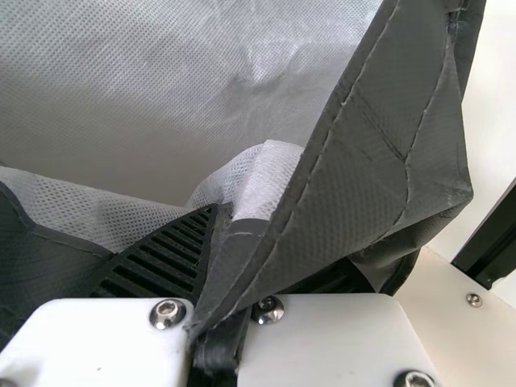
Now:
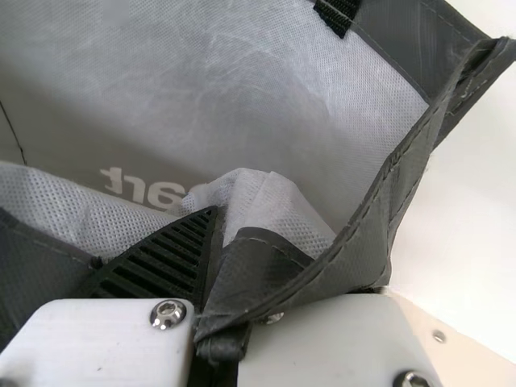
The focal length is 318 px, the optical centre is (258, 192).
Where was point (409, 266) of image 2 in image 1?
out of view
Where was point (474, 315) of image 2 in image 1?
out of view
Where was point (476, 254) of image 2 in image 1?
out of view
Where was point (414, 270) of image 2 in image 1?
out of view
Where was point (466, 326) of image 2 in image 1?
out of view
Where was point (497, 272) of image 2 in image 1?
out of view
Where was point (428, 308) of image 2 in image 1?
out of view
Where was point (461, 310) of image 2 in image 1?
out of view
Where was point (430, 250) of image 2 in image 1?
out of view
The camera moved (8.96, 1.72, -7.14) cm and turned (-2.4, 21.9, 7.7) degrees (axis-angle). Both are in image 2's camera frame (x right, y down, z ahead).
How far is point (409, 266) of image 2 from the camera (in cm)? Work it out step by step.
Match in image 1: out of view, so can't triangulate
Depth by eye ≈ 35.5 cm
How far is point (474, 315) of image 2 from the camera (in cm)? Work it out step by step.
Match in image 1: out of view, so can't triangulate
Depth by eye ≈ 35.1 cm
